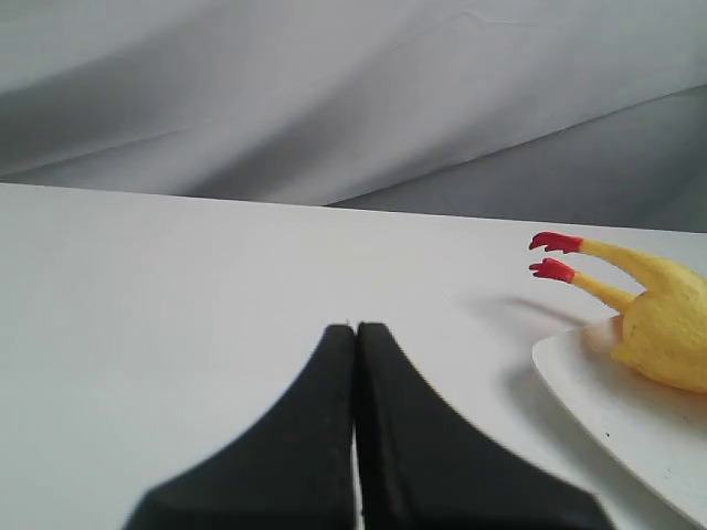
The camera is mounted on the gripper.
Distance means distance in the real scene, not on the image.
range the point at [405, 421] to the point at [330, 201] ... 81.7cm.
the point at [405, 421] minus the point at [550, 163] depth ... -76.9cm.
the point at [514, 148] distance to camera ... 83.4cm.
